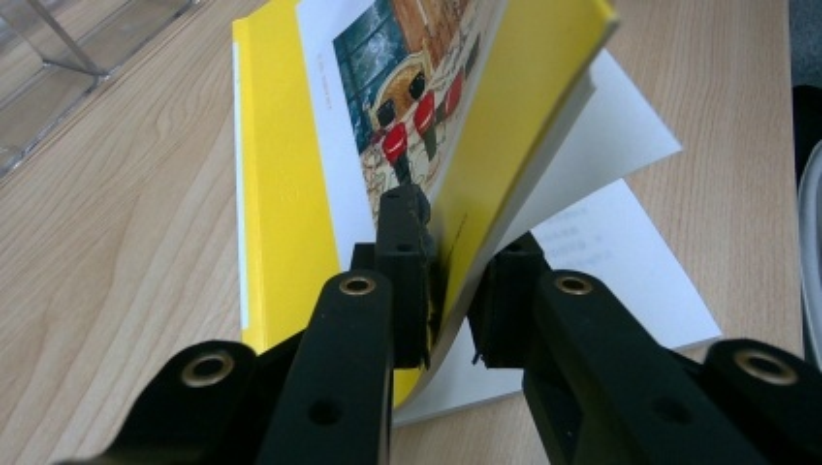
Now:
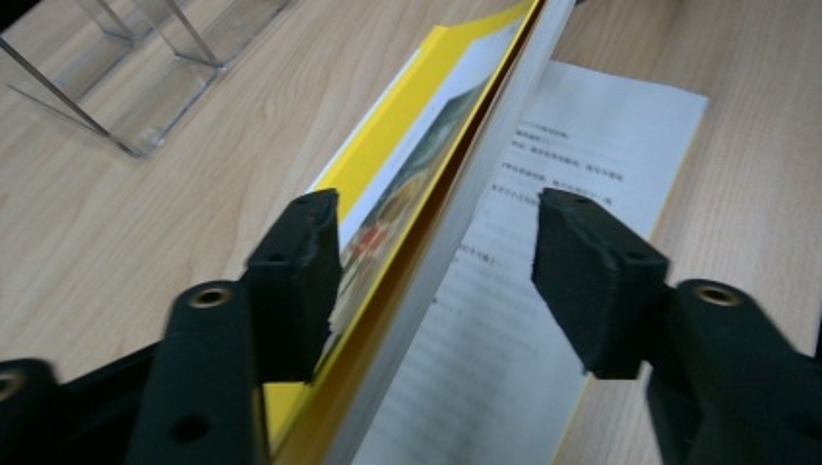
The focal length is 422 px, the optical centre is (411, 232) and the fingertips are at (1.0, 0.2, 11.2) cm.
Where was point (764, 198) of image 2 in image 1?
[723, 206]
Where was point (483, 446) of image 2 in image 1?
out of view
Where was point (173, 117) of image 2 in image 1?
[37, 134]
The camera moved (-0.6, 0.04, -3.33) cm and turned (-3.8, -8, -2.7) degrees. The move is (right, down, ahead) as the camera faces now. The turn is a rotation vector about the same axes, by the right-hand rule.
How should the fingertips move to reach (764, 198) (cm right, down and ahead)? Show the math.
In image 1: (723, 206)
Lens distortion: small
Without the rotation = (723, 206) rotated by (3.8, 8, 2.7) degrees = (829, 191)
Shift in x = 829 - 764 = 65 px
Pixels from centre = 829 - 411 = 418 px
Depth = (focal length · move right - pixels from centre · move ahead) / shift = (422 · (-0.6) - 418 · (-3.33)) / 65 = (-253.2 - (-1391.94)) / 65 = 1138.74 / 65 = 17.5 cm
Right of the camera ≈ 14.8 cm
Down from the camera ≈ -1.4 cm
Offset = (right, down, depth) - fingertips = (14.8, -1.4, 17.5) - (1.0, 0.2, 11.2) = (13.8, -1.6, 6.3) cm
Is that point where the fingertips would close? no
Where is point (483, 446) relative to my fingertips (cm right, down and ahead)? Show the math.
In image 1: out of view, so can't triangulate
Depth by eye ≈ 15.4 cm
Right of the camera = (x - centre x) · depth / focal length = (483 - 411) · 15.4 / 422 = 2.6 cm
Down from the camera = (y - centre y) · depth / focal length = (446 - 232) · 15.4 / 422 = 7.8 cm
Offset = (right, down, depth) - fingertips = (2.6, 7.8, 15.4) - (1.0, 0.2, 11.2) = (1.6, 7.6, 4.2) cm
Is that point where the fingertips would close? no
